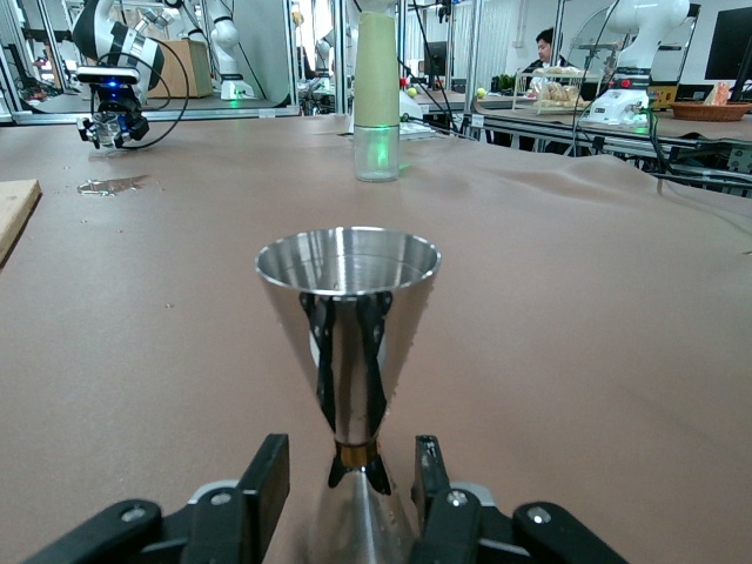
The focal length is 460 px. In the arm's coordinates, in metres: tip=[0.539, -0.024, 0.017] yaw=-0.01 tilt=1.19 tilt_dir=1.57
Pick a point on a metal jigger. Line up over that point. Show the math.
Metal jigger: pixel (347, 342)
Where the gripper would land: (355, 512)
Gap right in the image ≈ 0.003 m
Gap up in the image ≈ -0.022 m (measured in the arm's xy plane; from this camera angle, the point appears above the landing spot)
Image right, in the arm's axes = (cos(yaw), sin(yaw)) = (cos(-0.01), sin(-0.01)) = (1.000, -0.010)
Image up, in the arm's axes = (-sin(yaw), cos(yaw)) = (0.010, 1.000)
Move = gap right × image right + gap up × image up = 0.003 × (1.000, -0.010) + (-0.022) × (0.010, 1.000) = (0.003, -0.022) m
Target = tip + move = (0.539, -0.024) + (0.003, -0.022) = (0.542, -0.046) m
Distance to move = √(0.003² + (-0.022)²) = 0.022 m
Lined up before the move (within 0.02 m)? 0.022 ≥ 0.02, so no
